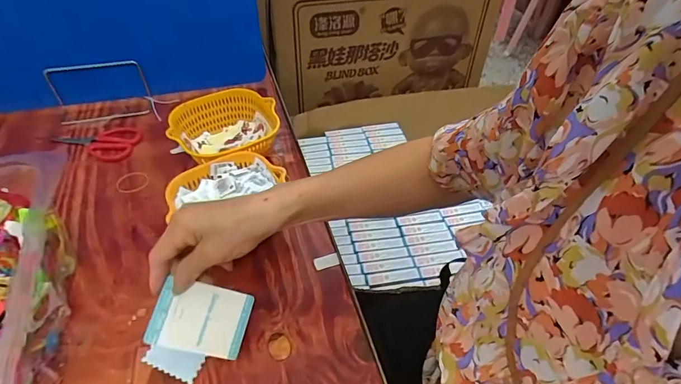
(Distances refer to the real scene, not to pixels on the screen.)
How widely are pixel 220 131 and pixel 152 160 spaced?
0.374 ft

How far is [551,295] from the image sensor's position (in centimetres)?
22.7

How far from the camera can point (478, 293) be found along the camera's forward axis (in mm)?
276

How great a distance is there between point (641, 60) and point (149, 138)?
646 millimetres

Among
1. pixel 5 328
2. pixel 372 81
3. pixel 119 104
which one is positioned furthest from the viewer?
pixel 372 81

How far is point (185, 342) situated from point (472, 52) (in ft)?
3.001

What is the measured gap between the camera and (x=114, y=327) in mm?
428

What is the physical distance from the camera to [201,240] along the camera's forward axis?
13.58 inches

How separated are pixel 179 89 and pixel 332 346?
1.947 ft

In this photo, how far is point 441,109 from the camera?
96.7 centimetres

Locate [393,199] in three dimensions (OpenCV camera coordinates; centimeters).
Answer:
(5.6, 0.8, 40.8)

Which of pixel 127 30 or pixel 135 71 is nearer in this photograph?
pixel 127 30

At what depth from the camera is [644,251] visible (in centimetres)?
18.9

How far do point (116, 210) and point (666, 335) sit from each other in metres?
0.589

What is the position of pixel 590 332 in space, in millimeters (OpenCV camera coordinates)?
(137, 76, 212)

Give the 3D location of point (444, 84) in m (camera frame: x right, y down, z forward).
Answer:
(0.274, -0.283, 1.020)

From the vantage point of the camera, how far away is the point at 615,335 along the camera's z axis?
7.99 inches

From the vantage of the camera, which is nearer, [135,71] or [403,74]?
[135,71]

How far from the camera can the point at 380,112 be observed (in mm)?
929

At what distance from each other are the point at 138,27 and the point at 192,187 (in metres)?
0.263

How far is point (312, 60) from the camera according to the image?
0.864 m

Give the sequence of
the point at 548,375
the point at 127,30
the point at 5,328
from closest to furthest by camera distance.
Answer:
the point at 548,375 < the point at 5,328 < the point at 127,30

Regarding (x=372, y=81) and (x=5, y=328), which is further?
(x=372, y=81)
